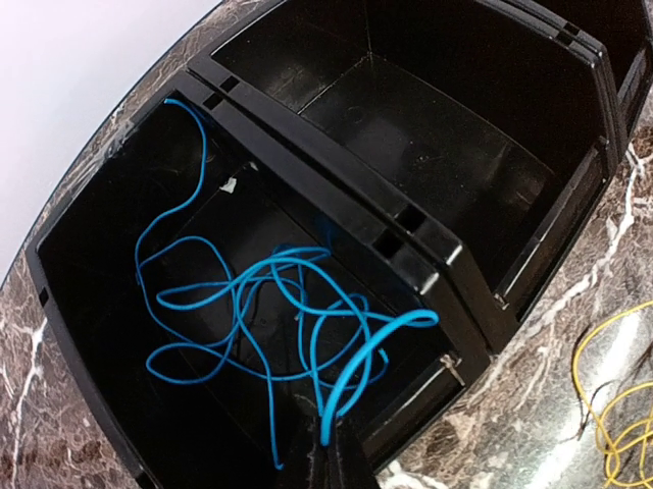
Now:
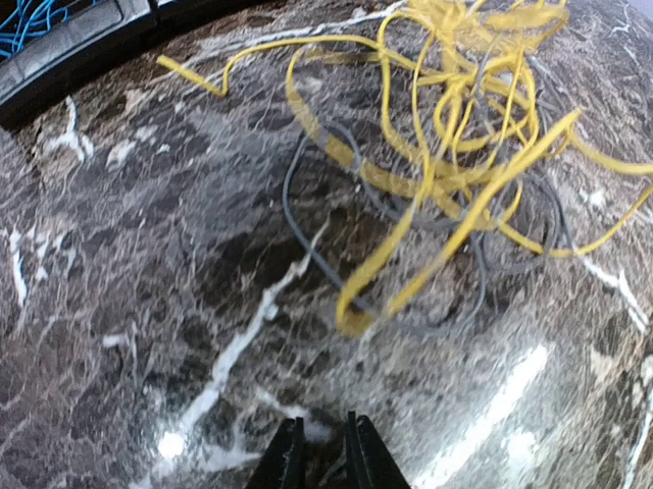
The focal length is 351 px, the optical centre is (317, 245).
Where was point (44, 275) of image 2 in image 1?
out of view
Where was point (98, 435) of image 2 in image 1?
out of view
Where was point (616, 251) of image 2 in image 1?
out of view
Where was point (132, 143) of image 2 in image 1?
[489, 473]
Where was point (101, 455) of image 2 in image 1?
out of view
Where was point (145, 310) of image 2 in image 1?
out of view
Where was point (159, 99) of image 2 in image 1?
[494, 421]
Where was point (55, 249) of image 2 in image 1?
out of view
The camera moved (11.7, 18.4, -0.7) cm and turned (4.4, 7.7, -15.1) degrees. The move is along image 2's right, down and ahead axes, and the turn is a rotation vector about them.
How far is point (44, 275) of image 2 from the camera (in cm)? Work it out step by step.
Match in image 1: out of view, so can't triangulate
Depth ≈ 11.4 cm
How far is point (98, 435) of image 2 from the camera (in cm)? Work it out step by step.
Match in image 1: out of view, so can't triangulate
Depth ≈ 9.3 cm
